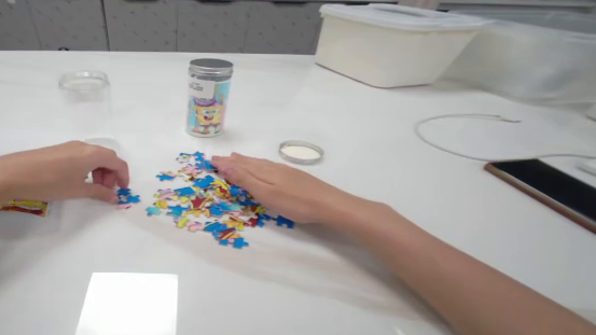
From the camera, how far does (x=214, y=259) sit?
0.268 m

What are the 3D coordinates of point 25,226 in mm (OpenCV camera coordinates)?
(-240, 73, 244)

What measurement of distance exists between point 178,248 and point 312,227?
0.130 meters

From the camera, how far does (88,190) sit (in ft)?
0.861

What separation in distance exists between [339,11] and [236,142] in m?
0.518

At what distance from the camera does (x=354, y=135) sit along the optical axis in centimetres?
52.7

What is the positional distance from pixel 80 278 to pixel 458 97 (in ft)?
2.462

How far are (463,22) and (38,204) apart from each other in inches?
29.00

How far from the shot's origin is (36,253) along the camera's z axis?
224 mm

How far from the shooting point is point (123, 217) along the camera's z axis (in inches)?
11.07

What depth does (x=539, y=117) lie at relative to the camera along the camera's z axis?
2.309ft

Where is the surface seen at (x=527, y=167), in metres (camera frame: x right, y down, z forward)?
(0.257, 0.000, 0.519)

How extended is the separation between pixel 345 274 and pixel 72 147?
263mm

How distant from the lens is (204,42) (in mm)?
1928

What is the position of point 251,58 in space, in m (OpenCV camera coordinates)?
(-0.113, -0.349, 0.826)

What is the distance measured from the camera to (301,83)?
0.728 metres

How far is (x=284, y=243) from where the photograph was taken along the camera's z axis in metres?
0.305
